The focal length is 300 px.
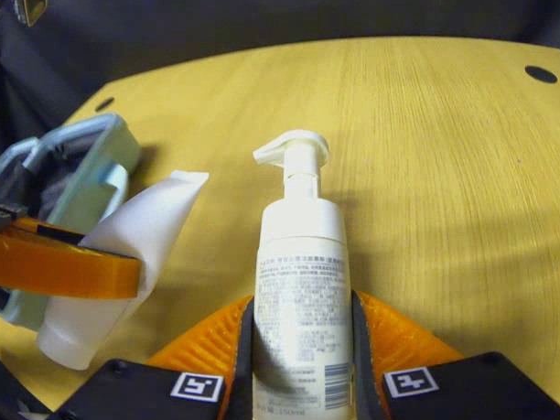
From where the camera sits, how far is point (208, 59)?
57.4 cm

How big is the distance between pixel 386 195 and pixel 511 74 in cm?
33.9

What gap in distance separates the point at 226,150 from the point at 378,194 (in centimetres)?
18.7

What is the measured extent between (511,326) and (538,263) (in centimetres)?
6.4

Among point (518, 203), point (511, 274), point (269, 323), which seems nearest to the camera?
point (269, 323)

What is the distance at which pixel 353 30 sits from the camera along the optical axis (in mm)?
453

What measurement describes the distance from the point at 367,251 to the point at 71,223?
0.280 metres

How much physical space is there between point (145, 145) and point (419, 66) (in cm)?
44.0

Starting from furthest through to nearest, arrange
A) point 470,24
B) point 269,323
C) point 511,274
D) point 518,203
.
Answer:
point 470,24, point 518,203, point 511,274, point 269,323

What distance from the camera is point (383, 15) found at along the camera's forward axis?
404 millimetres

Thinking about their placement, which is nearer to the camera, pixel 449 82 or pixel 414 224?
pixel 414 224

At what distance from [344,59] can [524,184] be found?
0.356 m

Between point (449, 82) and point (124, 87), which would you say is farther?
point (124, 87)

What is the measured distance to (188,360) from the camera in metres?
0.089

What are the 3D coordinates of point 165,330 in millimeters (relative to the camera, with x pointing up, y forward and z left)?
(-119, 216, 98)

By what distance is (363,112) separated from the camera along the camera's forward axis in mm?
318

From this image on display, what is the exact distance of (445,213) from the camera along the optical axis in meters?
0.216

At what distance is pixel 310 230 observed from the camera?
0.430 feet

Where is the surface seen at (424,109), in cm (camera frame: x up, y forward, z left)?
(13.1, 29.5, -16.9)

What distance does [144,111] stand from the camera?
0.483 metres

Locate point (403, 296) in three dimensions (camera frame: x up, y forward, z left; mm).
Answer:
(-72, 189, -86)

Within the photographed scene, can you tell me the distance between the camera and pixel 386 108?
313 millimetres

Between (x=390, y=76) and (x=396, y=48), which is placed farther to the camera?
(x=396, y=48)
